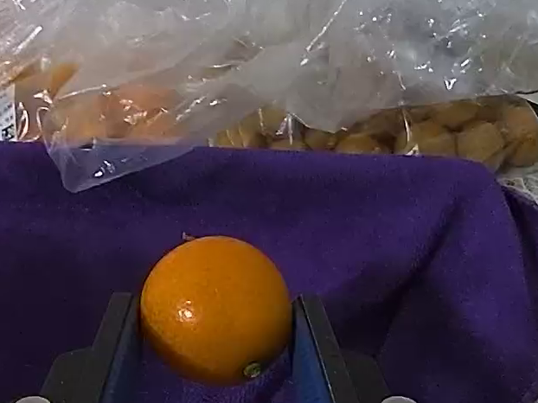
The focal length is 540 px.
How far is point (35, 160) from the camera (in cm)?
22.7
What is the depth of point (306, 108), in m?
0.194
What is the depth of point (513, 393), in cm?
12.5
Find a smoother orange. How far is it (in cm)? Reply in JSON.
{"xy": [216, 304], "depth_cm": 10.6}
